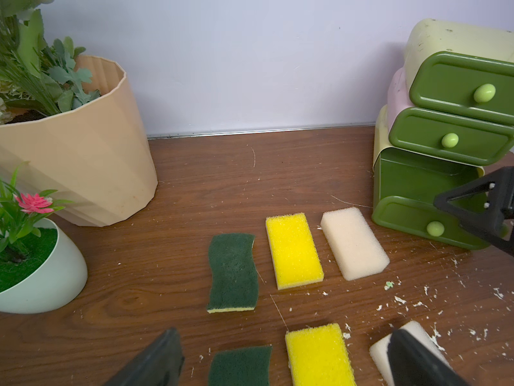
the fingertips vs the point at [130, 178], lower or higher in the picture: lower
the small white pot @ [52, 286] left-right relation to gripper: left
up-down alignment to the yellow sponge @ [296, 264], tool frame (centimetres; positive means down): 13
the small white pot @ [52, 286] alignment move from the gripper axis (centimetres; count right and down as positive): (-27, 10)
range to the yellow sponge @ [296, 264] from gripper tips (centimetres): 23
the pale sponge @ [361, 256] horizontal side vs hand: right
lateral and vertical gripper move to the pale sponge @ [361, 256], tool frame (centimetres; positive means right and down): (12, 13)
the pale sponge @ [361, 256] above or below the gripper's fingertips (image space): above
